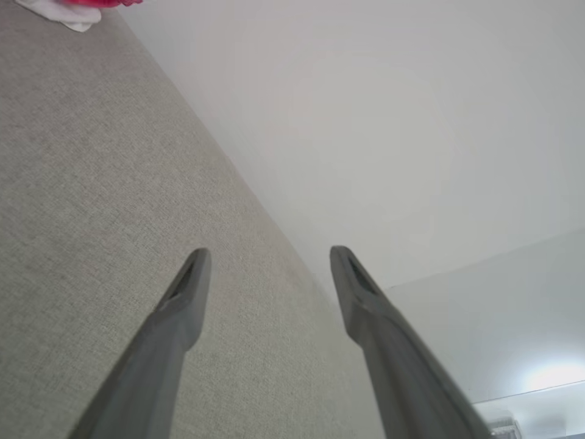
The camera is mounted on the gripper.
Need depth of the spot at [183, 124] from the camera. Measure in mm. 331 millimeters.
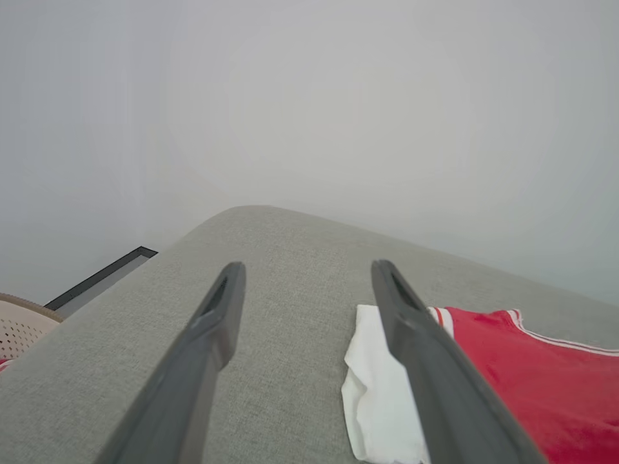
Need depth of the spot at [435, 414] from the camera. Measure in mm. 62 millimeters.
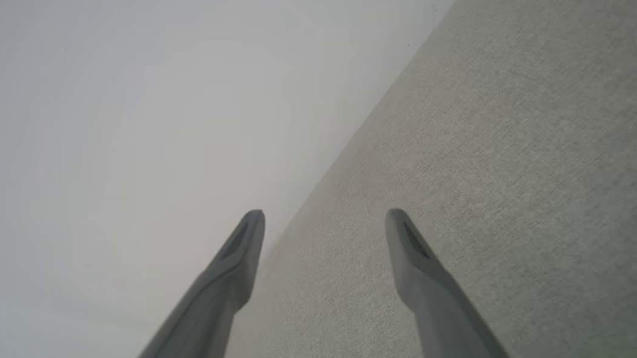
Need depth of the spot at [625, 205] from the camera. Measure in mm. 126 millimeters.
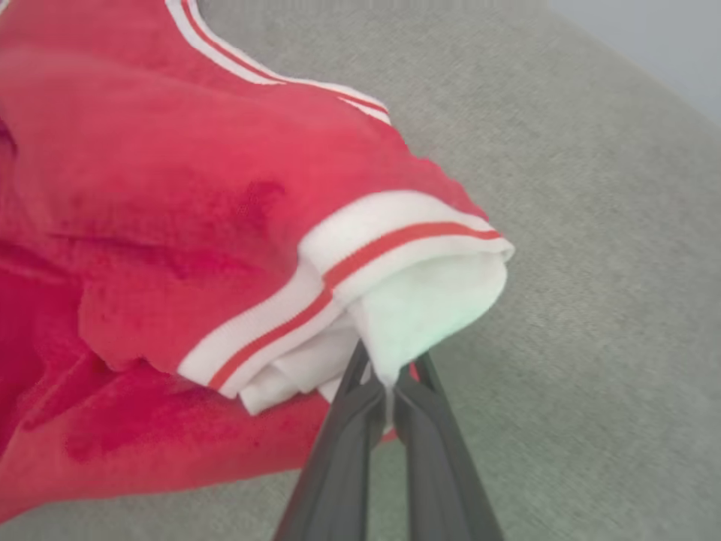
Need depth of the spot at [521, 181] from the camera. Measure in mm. 188 millimeters.
